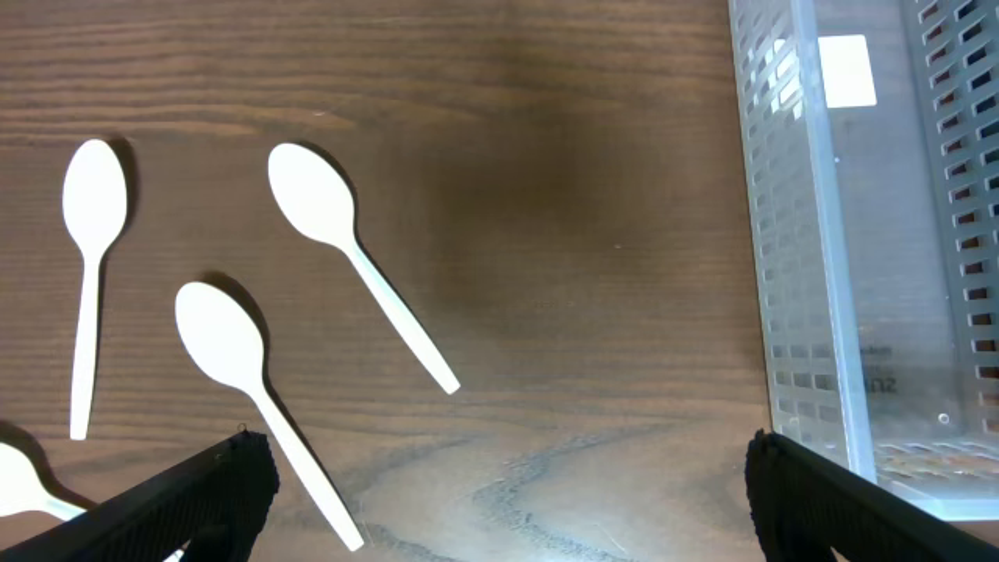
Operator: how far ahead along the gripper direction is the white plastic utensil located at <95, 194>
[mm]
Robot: It's 216 millimeters.
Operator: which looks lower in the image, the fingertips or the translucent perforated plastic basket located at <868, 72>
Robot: In the image, the fingertips appear lower than the translucent perforated plastic basket located at <868, 72>.
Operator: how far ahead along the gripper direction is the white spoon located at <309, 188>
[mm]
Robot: It's 217 millimeters.
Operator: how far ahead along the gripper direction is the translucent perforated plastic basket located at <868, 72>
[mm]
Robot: It's 251 millimeters.
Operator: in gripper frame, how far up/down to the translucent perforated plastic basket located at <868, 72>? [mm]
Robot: The gripper should go 53 millimeters up.
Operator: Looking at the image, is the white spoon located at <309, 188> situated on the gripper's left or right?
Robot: Confirmed: left.
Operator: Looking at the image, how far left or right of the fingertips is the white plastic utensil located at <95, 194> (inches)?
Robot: Roughly 9.4 inches left.
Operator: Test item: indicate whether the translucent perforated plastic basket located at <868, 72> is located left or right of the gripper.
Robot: The answer is right.
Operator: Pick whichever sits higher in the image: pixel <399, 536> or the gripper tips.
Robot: In the image, the gripper tips appear higher than pixel <399, 536>.
